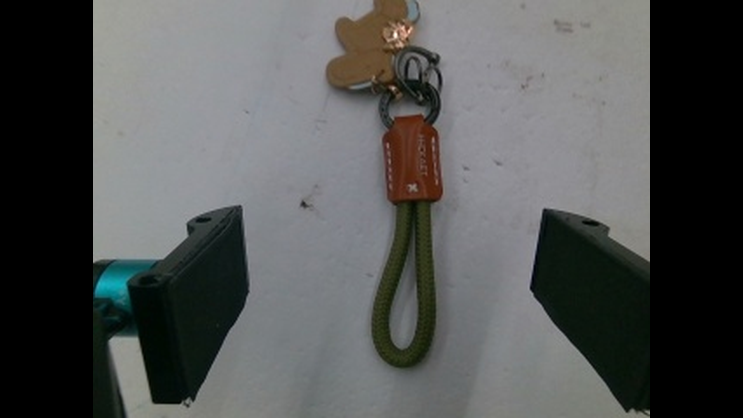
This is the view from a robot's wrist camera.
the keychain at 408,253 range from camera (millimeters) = 166
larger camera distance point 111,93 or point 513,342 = point 111,93
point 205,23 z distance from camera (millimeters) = 205
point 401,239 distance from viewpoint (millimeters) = 159
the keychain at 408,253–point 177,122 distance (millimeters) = 138
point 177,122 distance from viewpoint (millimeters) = 194
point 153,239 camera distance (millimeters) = 182
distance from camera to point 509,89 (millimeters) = 177
